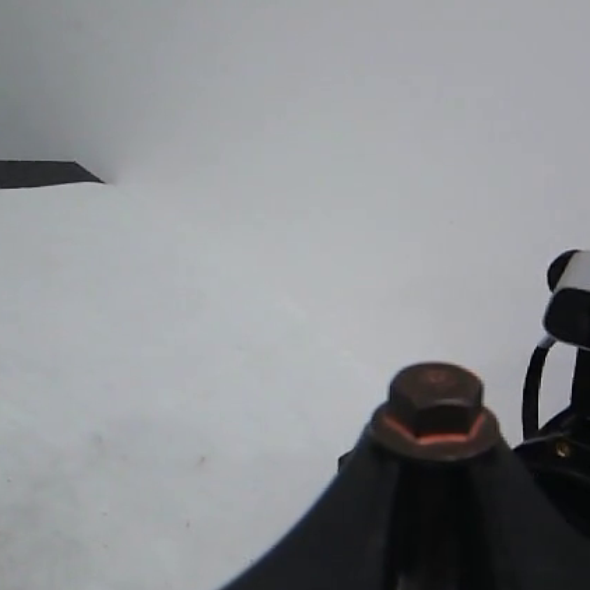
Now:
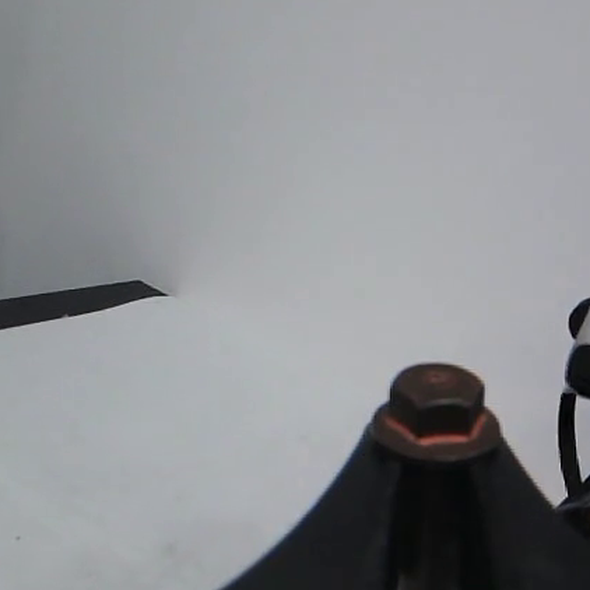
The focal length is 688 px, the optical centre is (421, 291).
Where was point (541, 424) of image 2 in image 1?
[473, 363]
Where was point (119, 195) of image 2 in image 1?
[62, 66]
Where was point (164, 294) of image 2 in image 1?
[100, 180]
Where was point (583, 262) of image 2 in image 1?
[540, 212]
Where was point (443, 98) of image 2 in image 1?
[427, 21]
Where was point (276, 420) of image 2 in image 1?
[211, 326]
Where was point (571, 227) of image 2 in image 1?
[533, 175]
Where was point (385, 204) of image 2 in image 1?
[350, 123]
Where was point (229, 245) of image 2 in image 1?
[179, 140]
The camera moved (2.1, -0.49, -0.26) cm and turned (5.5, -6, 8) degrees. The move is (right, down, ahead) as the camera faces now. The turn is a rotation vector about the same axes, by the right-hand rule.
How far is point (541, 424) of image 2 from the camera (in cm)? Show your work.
Same point in image 1: (473, 363)
Lens distortion: small
Corrected for the turn = (473, 363) rotated by (-5.5, 6, -8) degrees = (562, 419)
Disparity in x = 562 - 541 = 21 px
Pixels from centre = 562 - 421 = 141 px
Depth = (focal length * move right - pixels from centre * move ahead) / disparity = (688 * 2.1 - 141 * (-0.26)) / 21 = (1444.8 - (-36.66)) / 21 = 1481.46 / 21 = 70.5 cm
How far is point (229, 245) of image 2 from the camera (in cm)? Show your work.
Same point in image 1: (179, 140)
Lens distortion: small
Corrected for the turn = (179, 140) rotated by (-5.5, 6, -8) degrees = (247, 240)
Disparity in x = 247 - 229 = 18 px
Pixels from centre = 247 - 421 = -174 px
Depth = (focal length * move right - pixels from centre * move ahead) / disparity = (688 * 2.1 - (-174) * (-0.26)) / 18 = (1444.8 - 45.24) / 18 = 1399.56 / 18 = 77.8 cm
